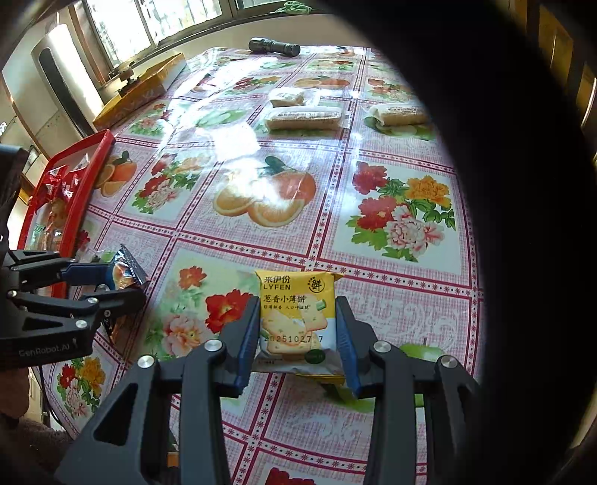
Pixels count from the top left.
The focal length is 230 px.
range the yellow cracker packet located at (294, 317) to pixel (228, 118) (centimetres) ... 27.5
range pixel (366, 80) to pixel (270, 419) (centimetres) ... 44.6
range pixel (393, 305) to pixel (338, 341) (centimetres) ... 5.4
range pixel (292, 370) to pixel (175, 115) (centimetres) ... 38.6
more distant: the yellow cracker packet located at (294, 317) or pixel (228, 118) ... pixel (228, 118)
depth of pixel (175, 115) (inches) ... 11.5
